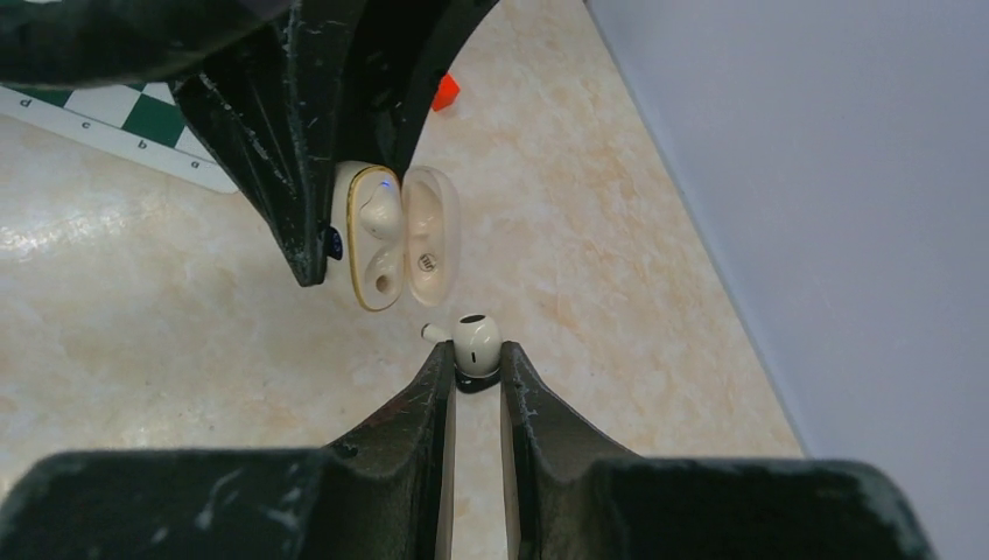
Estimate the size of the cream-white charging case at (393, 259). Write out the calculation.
True span ≈ 4.5 cm
Opposite edges: (390, 305), (398, 184)
Span in the image = √((398 − 390)² + (305 − 184)²) = 121 px
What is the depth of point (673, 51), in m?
0.632
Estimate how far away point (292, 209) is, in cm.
17.3
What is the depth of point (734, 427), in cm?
57.8
